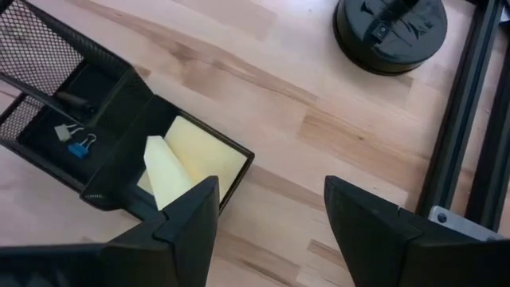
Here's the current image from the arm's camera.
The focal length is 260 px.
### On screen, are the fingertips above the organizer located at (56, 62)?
No

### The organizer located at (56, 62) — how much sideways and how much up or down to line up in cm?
22.0 left and 3.9 up

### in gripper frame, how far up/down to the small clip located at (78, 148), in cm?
3.9 down

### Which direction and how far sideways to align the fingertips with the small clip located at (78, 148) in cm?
18.2 left

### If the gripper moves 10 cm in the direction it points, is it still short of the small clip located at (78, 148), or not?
Yes

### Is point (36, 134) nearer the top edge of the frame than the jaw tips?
Yes

